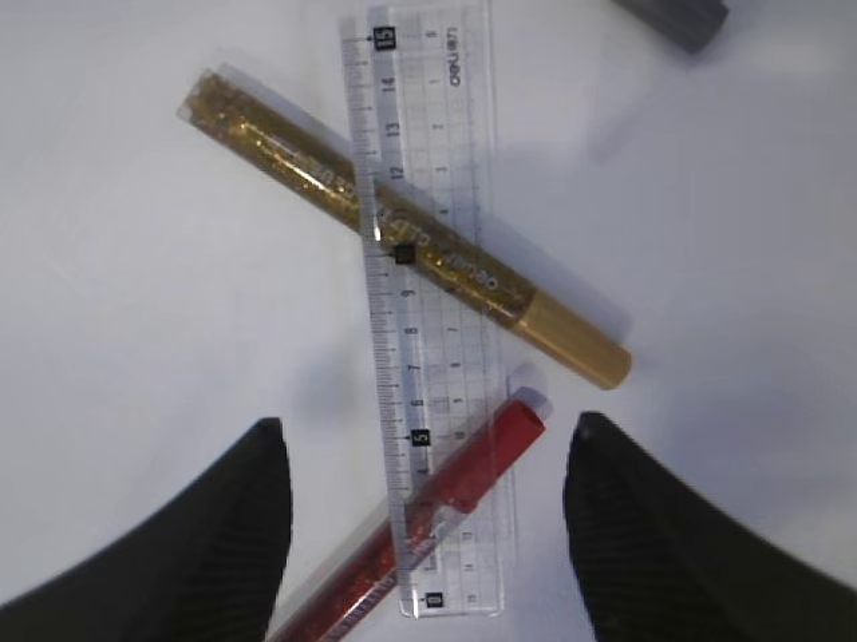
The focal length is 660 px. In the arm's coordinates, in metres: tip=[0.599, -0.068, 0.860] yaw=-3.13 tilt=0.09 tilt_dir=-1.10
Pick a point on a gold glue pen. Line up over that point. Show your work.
Gold glue pen: at (239, 121)
Spot straight below the gripper: (430, 314)
Error right in the picture ~ -0.046 m
Error up in the picture ~ 0.051 m
Picture right, in the arm's axes = (cos(yaw), sin(yaw)) = (cos(-3.13), sin(-3.13)) = (-1.000, -0.012)
Picture up, in the arm's axes = (-sin(yaw), cos(yaw)) = (0.012, -1.000)
Move = error right * picture right + error up * picture up = -0.046 * (-1.000, -0.012) + 0.051 * (0.012, -1.000) = (0.047, -0.050) m
New position = tip + move = (0.599, -0.068) + (0.047, -0.050) = (0.646, -0.118) m
Length of the move = sqrt(0.047**2 + (-0.050)**2) = 0.069 m
Lined up before moving (within 0.02 m)? 0.069 >= 0.02, so no
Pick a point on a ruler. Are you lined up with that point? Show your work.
Ruler: at (418, 59)
Spot straight below the gripper: (430, 314)
Error right in the picture ~ -0.003 m
Error up in the picture ~ 0.065 m
Picture right, in the arm's axes = (cos(yaw), sin(yaw)) = (cos(-3.13), sin(-3.13)) = (-1.000, -0.012)
Picture up, in the arm's axes = (-sin(yaw), cos(yaw)) = (0.012, -1.000)
Move = error right * picture right + error up * picture up = -0.003 * (-1.000, -0.012) + 0.065 * (0.012, -1.000) = (0.004, -0.065) m
New position = tip + move = (0.599, -0.068) + (0.004, -0.065) = (0.603, -0.133) m
Length of the move = sqrt(0.004**2 + (-0.065)**2) = 0.065 m
Lined up (within 0.02 m)? 0.065 >= 0.02, so no
